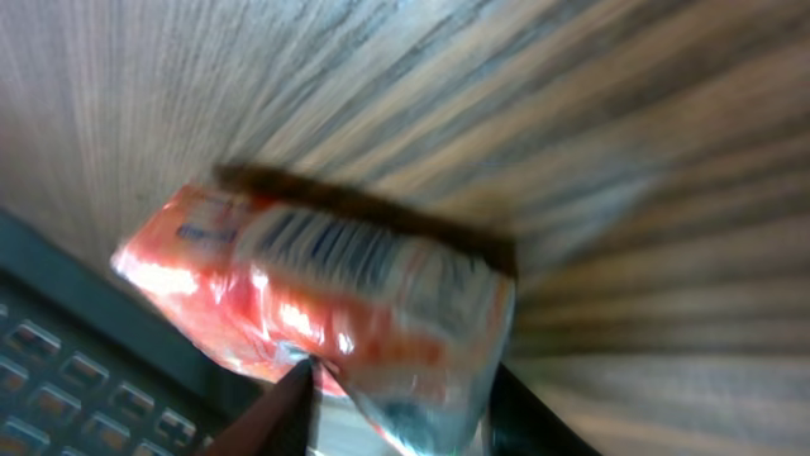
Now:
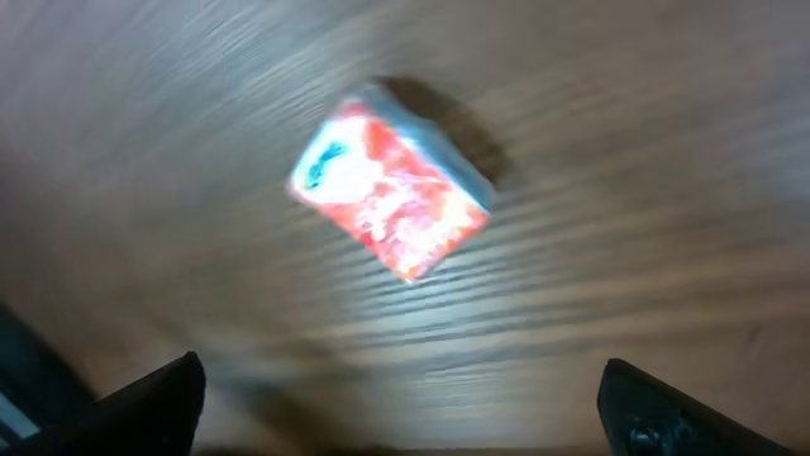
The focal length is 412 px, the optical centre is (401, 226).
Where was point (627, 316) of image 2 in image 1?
out of view
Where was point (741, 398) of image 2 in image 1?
out of view
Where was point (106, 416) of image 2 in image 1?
on the gripper
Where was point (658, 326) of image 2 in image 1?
out of view
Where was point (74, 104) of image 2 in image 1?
out of view
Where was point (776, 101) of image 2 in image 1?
out of view
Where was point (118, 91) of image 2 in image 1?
out of view
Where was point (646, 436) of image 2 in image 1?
on the gripper
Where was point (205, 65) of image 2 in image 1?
out of view
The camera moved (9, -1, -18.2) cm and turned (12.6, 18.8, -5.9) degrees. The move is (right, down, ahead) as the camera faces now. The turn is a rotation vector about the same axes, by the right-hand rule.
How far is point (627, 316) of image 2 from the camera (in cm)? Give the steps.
Same point in image 1: out of view, so can't triangulate
Depth: about 19.0 cm
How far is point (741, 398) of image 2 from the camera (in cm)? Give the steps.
Same point in image 1: out of view, so can't triangulate
Depth: about 19.4 cm
